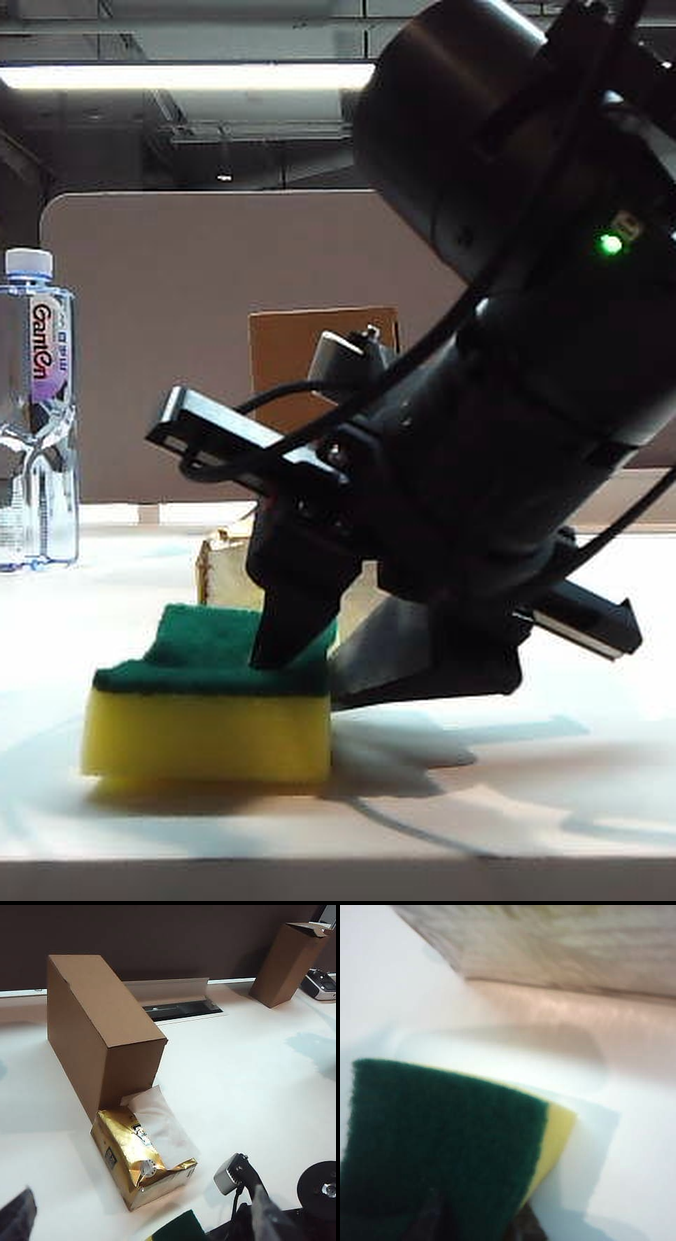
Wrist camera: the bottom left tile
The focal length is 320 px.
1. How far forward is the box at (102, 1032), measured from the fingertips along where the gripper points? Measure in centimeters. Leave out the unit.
32.2
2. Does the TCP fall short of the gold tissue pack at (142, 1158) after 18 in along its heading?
No
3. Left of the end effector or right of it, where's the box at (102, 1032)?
left
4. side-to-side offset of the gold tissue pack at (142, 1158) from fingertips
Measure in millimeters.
left by 35
